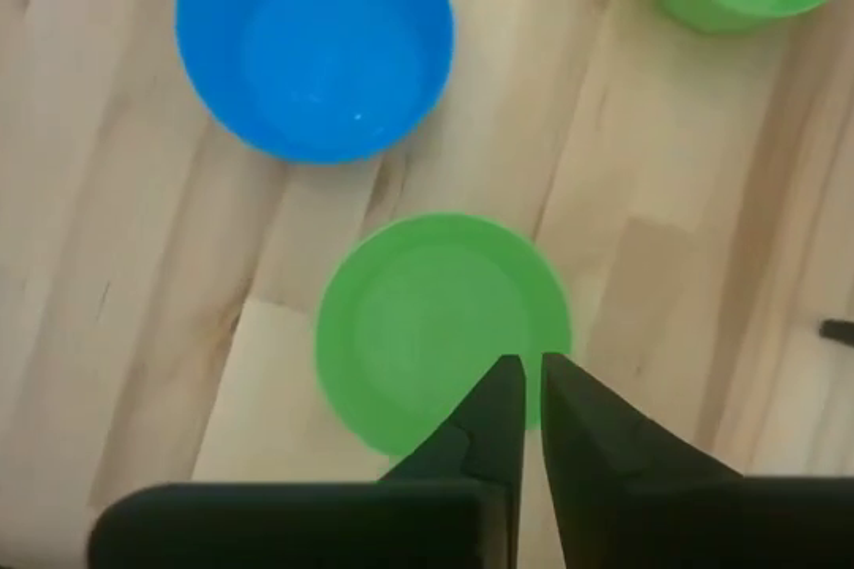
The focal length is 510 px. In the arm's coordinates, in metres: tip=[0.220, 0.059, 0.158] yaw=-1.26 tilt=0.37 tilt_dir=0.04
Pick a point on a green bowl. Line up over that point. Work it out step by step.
Green bowl: at (435, 331)
Where the gripper would land: (474, 319)
Offset right in the image ~ -0.021 m
Offset up in the image ~ -0.006 m
Image right, in the arm's axes = (cos(yaw), sin(yaw)) = (cos(-1.26), sin(-1.26)) = (0.306, -0.952)
Image up, in the arm's axes = (-sin(yaw), cos(yaw)) = (0.952, 0.306)
Move = offset right * image right + offset up * image up = -0.021 * (0.306, -0.952) + (-0.006) * (0.952, 0.306) = (-0.012, 0.018) m
New position = tip + move = (0.220, 0.059) + (-0.012, 0.018) = (0.208, 0.077) m
Distance to move = sqrt((-0.012)**2 + 0.018**2) = 0.022 m
Lined up to begin with (within 0.02 m)? 0.022 >= 0.02, so no
